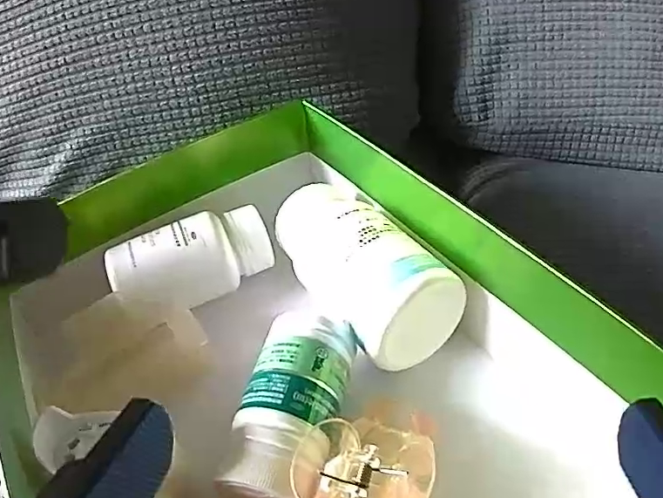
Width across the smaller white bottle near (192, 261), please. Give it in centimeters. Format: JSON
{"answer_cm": 4.1}

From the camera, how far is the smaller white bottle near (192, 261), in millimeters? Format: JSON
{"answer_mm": 234}

